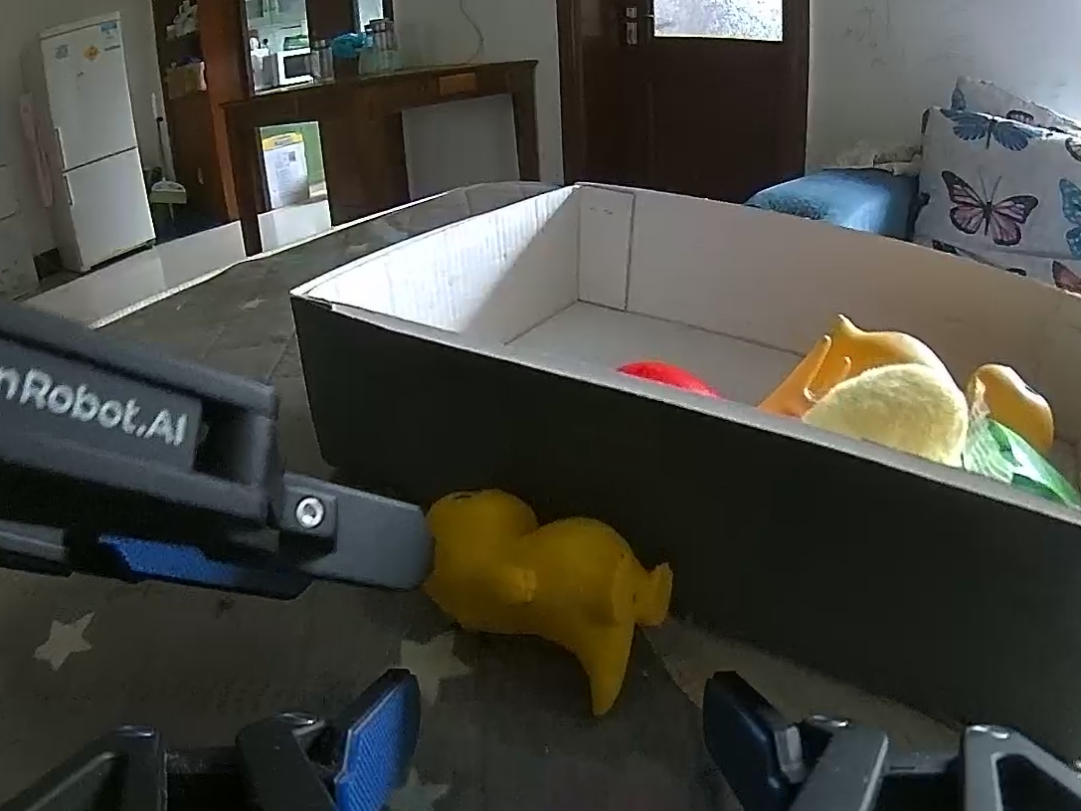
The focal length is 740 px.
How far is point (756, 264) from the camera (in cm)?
32.9
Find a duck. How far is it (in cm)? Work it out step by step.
Pixel: (552, 584)
Opposite edges: (504, 634), (578, 517)
Span in pixels = √((578 − 504)² + (634 − 517)²) = 138 px
Physical span ≈ 3.5 cm
Depth = focal length × physical span ÷ span in pixels = 740 × 3.5 ÷ 138 = 18.8 cm
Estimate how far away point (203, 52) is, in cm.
328.5
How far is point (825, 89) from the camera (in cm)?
169.5
